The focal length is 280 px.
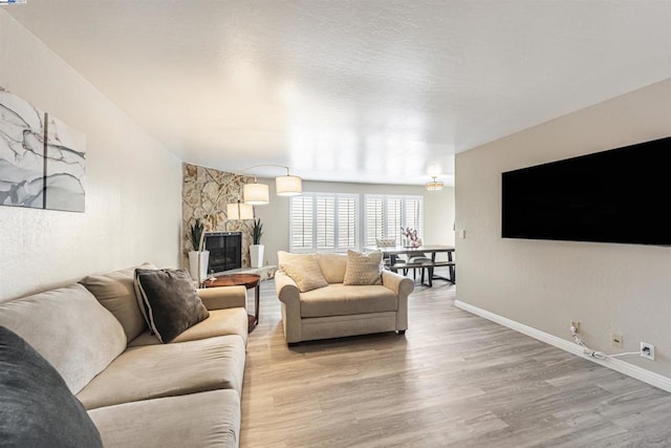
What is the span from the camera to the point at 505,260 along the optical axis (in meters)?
3.38

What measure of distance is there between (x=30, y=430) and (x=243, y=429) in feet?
4.29

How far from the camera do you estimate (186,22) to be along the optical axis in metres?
1.47

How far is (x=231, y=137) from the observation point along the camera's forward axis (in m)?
3.44

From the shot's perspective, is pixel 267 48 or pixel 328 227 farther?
pixel 328 227

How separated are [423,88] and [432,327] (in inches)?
103

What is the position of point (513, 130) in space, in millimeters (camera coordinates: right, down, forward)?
(2018, -1060, 3174)

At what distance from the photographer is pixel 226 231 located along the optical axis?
560cm

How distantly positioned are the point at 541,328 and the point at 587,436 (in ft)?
5.00

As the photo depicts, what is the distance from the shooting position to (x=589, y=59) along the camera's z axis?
182 cm

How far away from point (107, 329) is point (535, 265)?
378 cm

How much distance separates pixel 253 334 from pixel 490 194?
3.35 m

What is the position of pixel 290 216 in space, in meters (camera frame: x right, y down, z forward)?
(-1.06, -0.17, 6.66)

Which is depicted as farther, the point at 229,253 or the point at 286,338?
the point at 229,253

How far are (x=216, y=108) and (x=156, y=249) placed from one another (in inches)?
83.0

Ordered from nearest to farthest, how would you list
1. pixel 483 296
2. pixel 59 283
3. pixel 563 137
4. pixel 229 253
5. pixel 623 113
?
pixel 59 283, pixel 623 113, pixel 563 137, pixel 483 296, pixel 229 253

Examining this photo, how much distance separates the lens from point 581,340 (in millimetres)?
2629

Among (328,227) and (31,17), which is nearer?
(31,17)

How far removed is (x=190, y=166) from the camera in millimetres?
4918

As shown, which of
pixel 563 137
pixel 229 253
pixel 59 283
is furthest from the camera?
pixel 229 253

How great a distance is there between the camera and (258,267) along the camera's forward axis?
597 cm

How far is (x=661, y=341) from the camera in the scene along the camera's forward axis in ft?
6.94

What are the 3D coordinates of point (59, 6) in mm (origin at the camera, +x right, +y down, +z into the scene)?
(-1352, -1062, 1368)
